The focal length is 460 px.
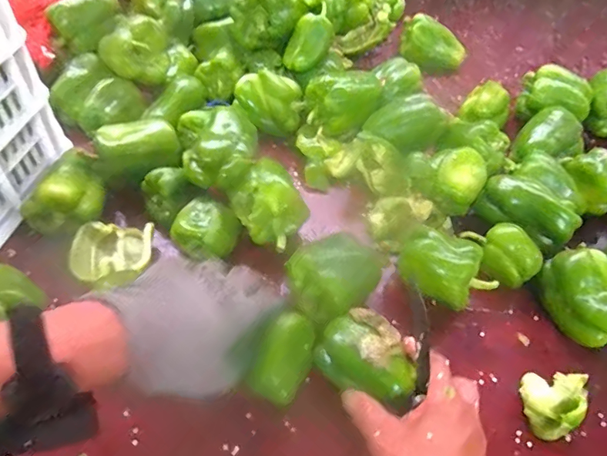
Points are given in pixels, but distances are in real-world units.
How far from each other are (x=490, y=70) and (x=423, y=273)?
0.550 metres

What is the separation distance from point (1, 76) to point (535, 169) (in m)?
0.647

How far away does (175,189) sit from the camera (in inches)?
21.29

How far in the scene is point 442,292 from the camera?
490 millimetres

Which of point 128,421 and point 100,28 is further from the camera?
point 100,28

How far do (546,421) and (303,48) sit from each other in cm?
56.7

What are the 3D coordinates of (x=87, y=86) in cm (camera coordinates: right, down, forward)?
(-31.1, -20.4, 65.6)

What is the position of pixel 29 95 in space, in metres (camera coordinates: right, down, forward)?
(-0.320, -0.155, 0.532)

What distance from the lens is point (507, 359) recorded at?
0.491 m

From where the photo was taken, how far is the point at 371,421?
0.378 m

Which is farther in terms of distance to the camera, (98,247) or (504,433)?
(98,247)

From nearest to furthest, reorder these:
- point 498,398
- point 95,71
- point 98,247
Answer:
1. point 498,398
2. point 98,247
3. point 95,71

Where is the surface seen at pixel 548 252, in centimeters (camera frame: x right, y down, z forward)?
(29.0, 2.9, 53.9)

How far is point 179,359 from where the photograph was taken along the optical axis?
352mm

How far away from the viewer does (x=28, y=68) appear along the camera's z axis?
1.733 ft

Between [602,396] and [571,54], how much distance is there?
2.424 feet

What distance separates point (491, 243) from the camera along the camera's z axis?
54.0 centimetres

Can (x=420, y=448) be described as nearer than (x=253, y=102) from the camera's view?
Yes

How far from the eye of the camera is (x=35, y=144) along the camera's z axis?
571 mm

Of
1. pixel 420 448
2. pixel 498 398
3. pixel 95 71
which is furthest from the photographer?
pixel 95 71

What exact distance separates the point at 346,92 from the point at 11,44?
0.403 metres

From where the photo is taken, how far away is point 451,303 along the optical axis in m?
0.490

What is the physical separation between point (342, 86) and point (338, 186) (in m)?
0.140
